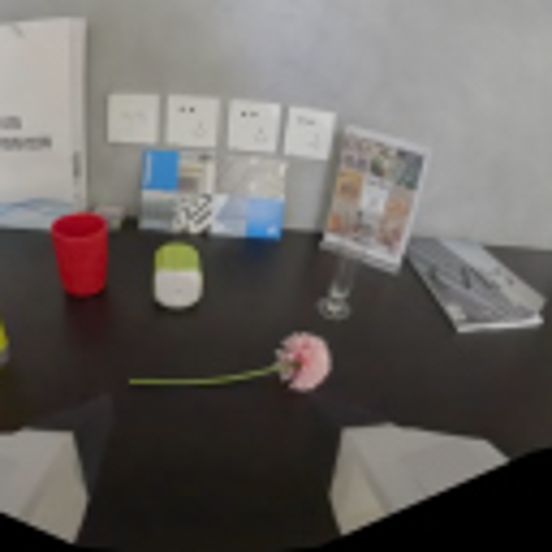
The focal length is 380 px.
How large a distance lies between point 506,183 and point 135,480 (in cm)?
88.8

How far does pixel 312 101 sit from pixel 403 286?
1.112 feet

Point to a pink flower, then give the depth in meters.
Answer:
(299, 360), 0.374 meters

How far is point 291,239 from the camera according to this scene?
67.0 cm

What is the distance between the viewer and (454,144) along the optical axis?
2.198 ft

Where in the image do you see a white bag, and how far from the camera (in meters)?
(15, 122), 0.430 meters

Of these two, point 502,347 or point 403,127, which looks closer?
point 502,347

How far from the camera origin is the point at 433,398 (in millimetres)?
389

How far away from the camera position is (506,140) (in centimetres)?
68.4

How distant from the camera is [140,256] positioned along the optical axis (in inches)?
21.18

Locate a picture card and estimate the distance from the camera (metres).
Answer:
(373,196), 0.599 metres

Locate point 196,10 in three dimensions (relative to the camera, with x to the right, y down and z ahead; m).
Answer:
(-0.108, -0.413, 0.474)

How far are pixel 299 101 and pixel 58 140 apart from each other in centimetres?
39.8

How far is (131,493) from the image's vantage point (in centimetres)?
24.5

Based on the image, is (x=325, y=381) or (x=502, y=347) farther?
(x=502, y=347)

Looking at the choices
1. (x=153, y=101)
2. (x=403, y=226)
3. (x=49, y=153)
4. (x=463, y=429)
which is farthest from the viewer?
(x=403, y=226)

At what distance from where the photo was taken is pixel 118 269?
500 mm

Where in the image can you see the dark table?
(429, 373)

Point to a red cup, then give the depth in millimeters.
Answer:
(79, 252), 391 millimeters

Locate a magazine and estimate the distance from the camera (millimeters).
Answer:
(476,282), 622 millimeters

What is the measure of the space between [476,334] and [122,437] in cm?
48.2

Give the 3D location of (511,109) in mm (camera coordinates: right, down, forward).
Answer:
(546, -328, 648)

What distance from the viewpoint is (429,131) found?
64.7 centimetres
